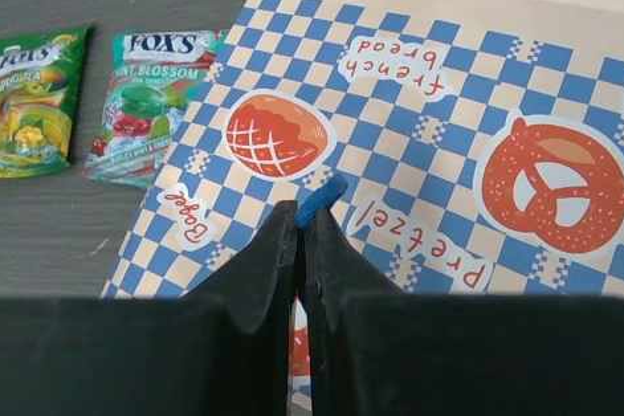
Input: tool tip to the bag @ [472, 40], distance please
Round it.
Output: 5 inches
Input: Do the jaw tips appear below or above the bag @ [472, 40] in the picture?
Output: below
